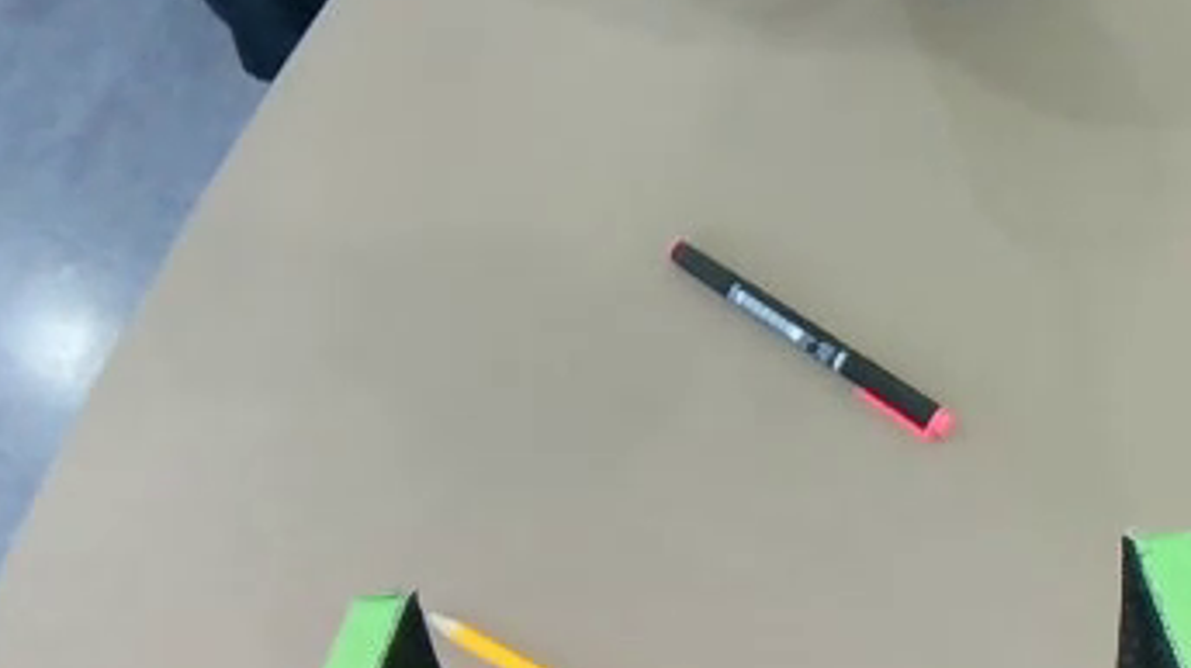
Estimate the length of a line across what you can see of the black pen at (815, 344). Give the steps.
Physical size ≈ 13.4 cm
Edge pixels: (672, 248), (946, 431)
Size in the image = √((946 − 672)² + (431 − 248)²) = 329 px
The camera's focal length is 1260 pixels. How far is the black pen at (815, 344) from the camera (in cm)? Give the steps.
Distance from the camera = focal length × physical size / size in the image = 1260 × 13.4 / 329 = 51.3 cm
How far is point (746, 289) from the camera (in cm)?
50.2
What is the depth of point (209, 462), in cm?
50.8
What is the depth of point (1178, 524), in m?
0.45
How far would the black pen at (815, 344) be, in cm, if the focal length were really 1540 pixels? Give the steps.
Distance from the camera = focal length × physical size / size in the image = 1540 × 13.4 / 329 = 62.7 cm
